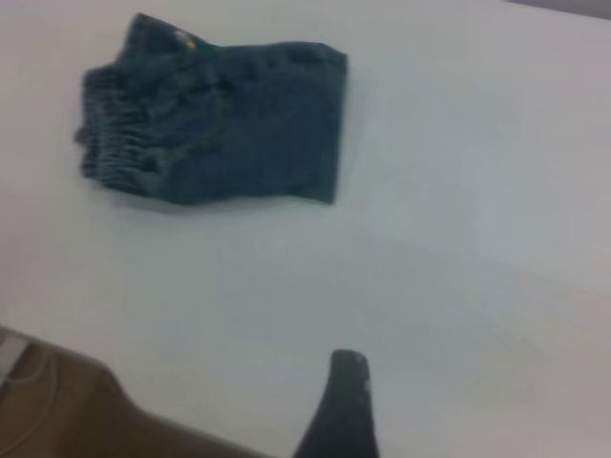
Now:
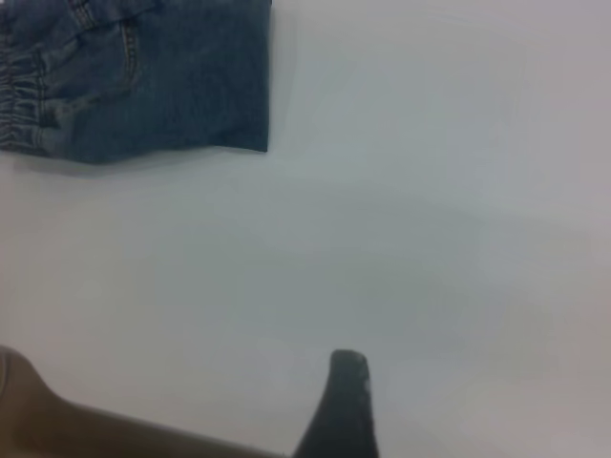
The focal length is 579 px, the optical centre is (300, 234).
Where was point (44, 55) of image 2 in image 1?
[149, 109]
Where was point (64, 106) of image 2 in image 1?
[164, 154]
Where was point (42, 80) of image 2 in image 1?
[147, 130]
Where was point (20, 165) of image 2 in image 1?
[122, 201]
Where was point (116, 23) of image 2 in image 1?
[213, 85]
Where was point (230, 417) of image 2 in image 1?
[287, 437]
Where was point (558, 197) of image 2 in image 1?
[600, 266]
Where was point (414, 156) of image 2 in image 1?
[467, 218]
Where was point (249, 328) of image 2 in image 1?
[309, 360]
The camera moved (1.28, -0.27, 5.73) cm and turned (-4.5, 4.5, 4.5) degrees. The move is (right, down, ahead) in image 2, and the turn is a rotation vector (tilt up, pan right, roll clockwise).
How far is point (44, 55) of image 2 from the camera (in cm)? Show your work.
Match in image 1: (149, 109)
Lens distortion: small
With the camera's turn undone = (149, 109) rotated by (4.5, -4.5, -4.5) degrees = (84, 71)
Shift in x = 84 - 44 = 40 px
Pixels from centre = 84 - 300 = -216 px
Depth = (focal length × move right - pixels from centre × move ahead) / shift = (579 × 1.28 - (-216) × 5.73) / 40 = (741.12 - (-1237.68)) / 40 = 1978.8 / 40 = 49.5 cm
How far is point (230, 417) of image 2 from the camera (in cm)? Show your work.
Match in image 1: (287, 437)
Lens distortion: small
With the camera's turn undone = (287, 437) rotated by (4.5, -4.5, -4.5) degrees = (256, 390)
Shift in y = 390 - 417 = -27 px
Pixels from centre = 390 - 234 = 156 px
Depth = (focal length × move down - pixels from centre × move ahead) / shift = (579 × (-0.27) - 156 × 5.73) / (-27) = (-156.33 - 893.88) / (-27) = -1050.21 / (-27) = 38.9 cm
